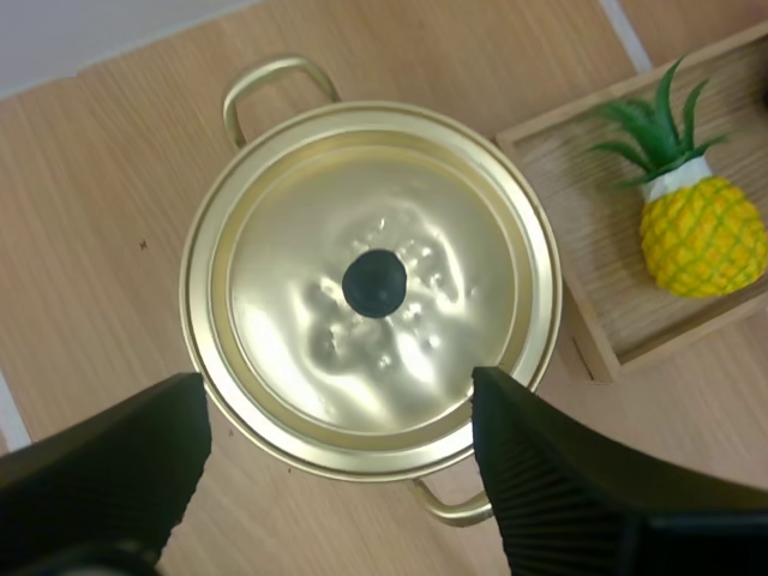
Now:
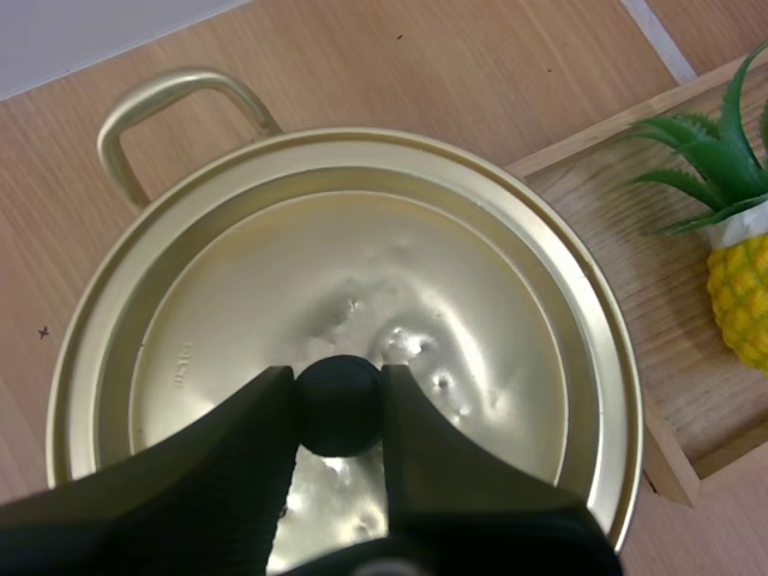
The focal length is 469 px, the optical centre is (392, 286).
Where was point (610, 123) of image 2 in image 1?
[579, 103]
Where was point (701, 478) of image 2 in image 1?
[621, 364]
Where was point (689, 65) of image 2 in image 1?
[647, 58]
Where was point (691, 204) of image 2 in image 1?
[634, 169]
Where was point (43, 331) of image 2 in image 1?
[143, 244]
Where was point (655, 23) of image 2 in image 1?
[624, 21]
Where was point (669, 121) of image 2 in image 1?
[619, 106]
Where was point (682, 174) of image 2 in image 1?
[629, 146]
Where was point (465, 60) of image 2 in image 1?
[470, 44]
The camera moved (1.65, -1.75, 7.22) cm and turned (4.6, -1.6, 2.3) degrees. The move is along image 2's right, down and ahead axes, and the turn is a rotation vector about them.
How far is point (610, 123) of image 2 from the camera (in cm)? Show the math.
Same point in image 1: (579, 103)
Lens distortion: small
With the camera's turn undone = (579, 103) rotated by (-4.6, 1.6, -2.3) degrees = (582, 136)
Shift in x = 582 - 610 = -28 px
Pixels from centre = 582 - 392 = 190 px
Depth = (focal length × move right - pixels from centre × move ahead) / shift = (469 × 1.65 - 190 × 7.22) / (-28) = (773.85 - 1371.8) / (-28) = -597.95 / (-28) = 21.4 cm
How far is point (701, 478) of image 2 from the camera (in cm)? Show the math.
Same point in image 1: (621, 364)
Lens distortion: small
With the camera's turn undone = (621, 364) rotated by (-4.6, 1.6, -2.3) degrees = (645, 395)
Shift in y = 395 - 478 = -83 px
Pixels from centre = 395 - 286 = 109 px
Depth = (focal length × move down - pixels from centre × move ahead) / shift = (469 × (-1.75) - 109 × 7.22) / (-83) = (-820.75 - 786.98) / (-83) = -1607.73 / (-83) = 19.4 cm
